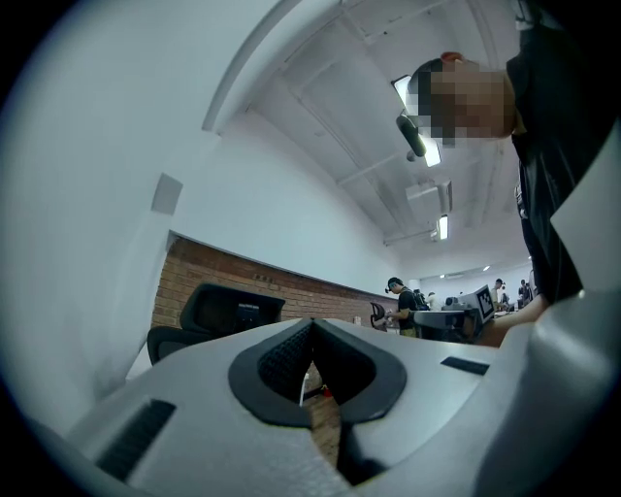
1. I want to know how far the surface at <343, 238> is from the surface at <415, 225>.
Roughly 270.2 centimeters.
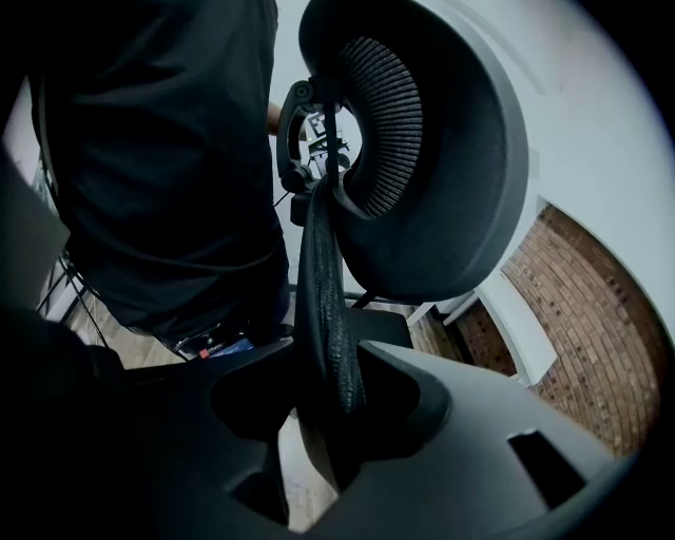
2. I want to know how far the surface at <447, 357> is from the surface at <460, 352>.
Roughly 19.7 centimeters.
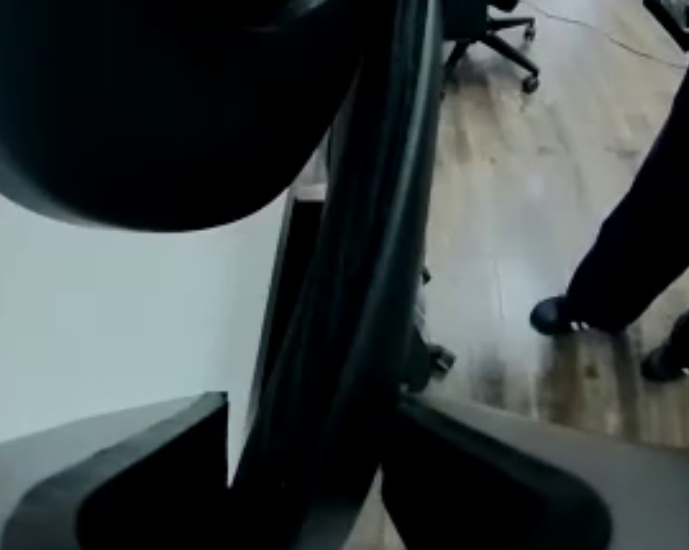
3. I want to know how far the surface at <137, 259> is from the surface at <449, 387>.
Roughly 83.1 centimeters.
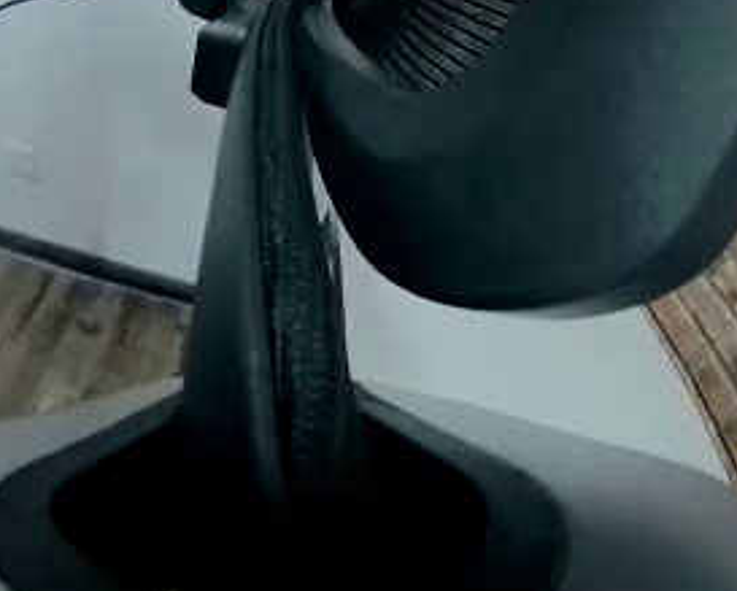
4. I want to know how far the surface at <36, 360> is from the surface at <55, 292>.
Roughly 21.3 centimeters.
